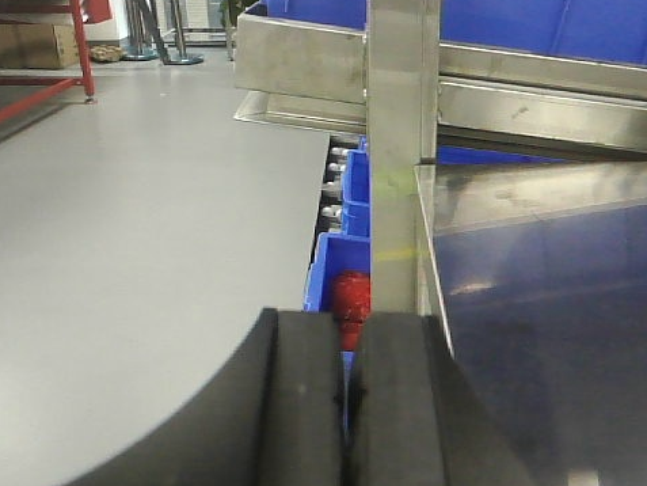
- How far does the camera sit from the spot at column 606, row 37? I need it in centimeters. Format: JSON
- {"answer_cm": 71}
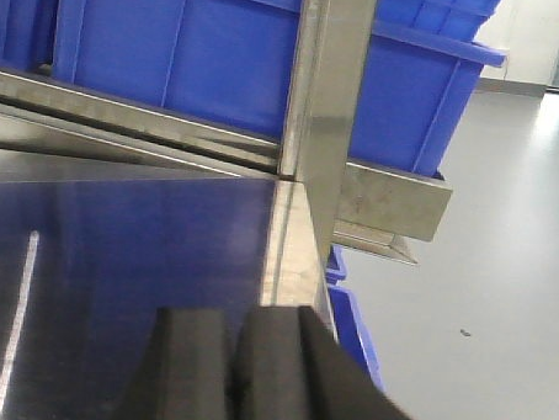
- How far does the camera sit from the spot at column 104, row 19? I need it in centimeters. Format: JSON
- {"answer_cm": 63}
